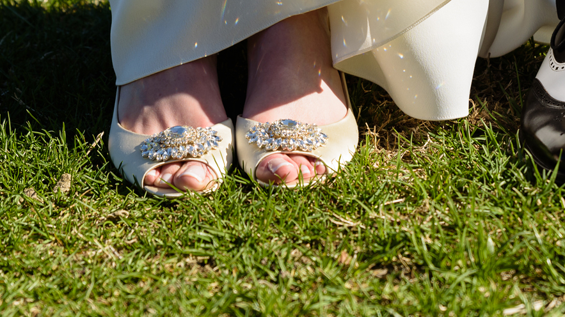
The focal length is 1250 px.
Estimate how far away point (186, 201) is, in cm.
102.3
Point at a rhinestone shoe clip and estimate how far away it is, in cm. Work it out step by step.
Pixel: (178, 144)
Edge pixels: (137, 150), (219, 137)
Size in the image = √((219 − 137)² + (150 − 137)²) = 83 px
True size ≈ 6.9 cm
Distance from the camera = focal length × true size ÷ size in the image = 1250 × 6.9 ÷ 83 = 103.9 cm
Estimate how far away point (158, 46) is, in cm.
108.9
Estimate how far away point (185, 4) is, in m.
1.09
